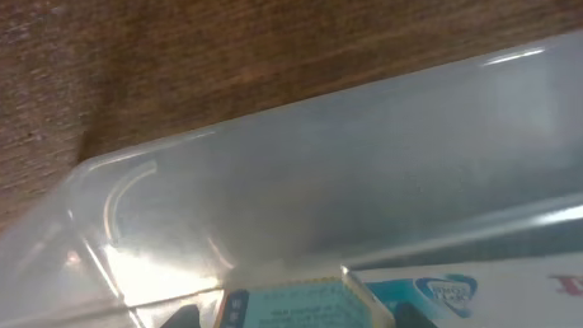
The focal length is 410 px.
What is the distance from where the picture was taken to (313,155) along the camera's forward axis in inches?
4.39

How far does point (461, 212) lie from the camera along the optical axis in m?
0.119

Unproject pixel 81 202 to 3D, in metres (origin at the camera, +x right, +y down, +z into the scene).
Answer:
(-0.060, 0.011, 0.118)

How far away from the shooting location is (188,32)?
98 millimetres

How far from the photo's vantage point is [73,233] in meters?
0.123

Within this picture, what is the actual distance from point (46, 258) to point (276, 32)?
0.098m

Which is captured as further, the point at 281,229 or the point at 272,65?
the point at 281,229

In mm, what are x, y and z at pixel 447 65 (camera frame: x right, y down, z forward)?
(38, -24, 100)

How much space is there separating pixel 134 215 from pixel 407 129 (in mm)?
81

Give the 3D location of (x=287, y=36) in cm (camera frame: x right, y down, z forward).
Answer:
(-0.1, -3.0, 9.8)

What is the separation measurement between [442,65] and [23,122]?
0.107 m

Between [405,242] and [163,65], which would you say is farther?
[405,242]

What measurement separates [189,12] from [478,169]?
0.279 feet

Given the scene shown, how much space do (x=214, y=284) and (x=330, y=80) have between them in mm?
74

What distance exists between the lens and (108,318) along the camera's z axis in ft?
0.454

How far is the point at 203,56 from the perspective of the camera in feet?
0.329

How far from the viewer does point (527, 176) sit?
0.114m

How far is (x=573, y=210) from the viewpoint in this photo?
0.117 metres

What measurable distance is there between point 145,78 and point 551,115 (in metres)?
0.104

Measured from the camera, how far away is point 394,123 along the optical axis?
10.7 cm
